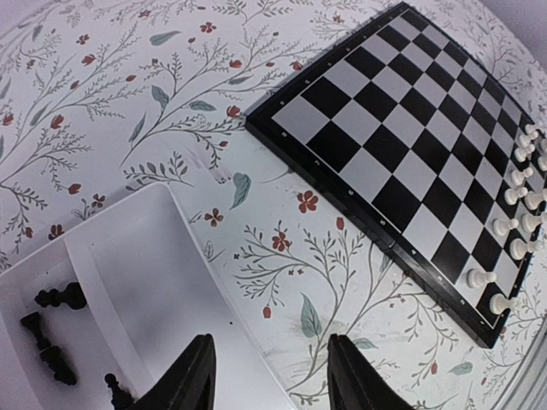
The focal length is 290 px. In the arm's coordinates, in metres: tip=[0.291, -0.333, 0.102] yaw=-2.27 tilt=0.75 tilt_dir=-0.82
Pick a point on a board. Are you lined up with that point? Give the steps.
Board: pixel (397, 124)
Going straight down, the gripper lands at: (256, 319)
Error right in the picture ≈ 0.115 m
Error up in the picture ≈ 0.148 m
Picture right, in the arm's axes = (cos(yaw), sin(yaw)) = (cos(-2.27), sin(-2.27)) = (-0.644, -0.765)
Picture up, in the arm's axes = (-sin(yaw), cos(yaw)) = (0.765, -0.644)
Move = error right × picture right + error up × picture up = 0.115 × (-0.644, -0.765) + 0.148 × (0.765, -0.644) = (0.039, -0.183) m
Goal = tip + move = (0.291, -0.333) + (0.039, -0.183) = (0.330, -0.516) m
Length of the move = √(0.039² + (-0.183)²) = 0.187 m
Lined up (within 0.02 m)? 0.187 ≥ 0.02, so no
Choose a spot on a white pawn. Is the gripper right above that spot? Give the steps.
White pawn: pixel (502, 226)
Going straight down, the gripper lands at: (256, 319)
Error right in the picture ≈ 0.214 m
Error up in the picture ≈ 0.058 m
Picture right, in the arm's axes = (cos(yaw), sin(yaw)) = (cos(-2.27), sin(-2.27)) = (-0.644, -0.765)
Picture up, in the arm's axes = (-sin(yaw), cos(yaw)) = (0.765, -0.644)
Move = error right × picture right + error up × picture up = 0.214 × (-0.644, -0.765) + 0.058 × (0.765, -0.644) = (-0.093, -0.201) m
Goal = tip + move = (0.291, -0.333) + (-0.093, -0.201) = (0.198, -0.534) m
Length of the move = √((-0.093)² + (-0.201)²) = 0.221 m
Lined up (within 0.02 m)? 0.221 ≥ 0.02, so no
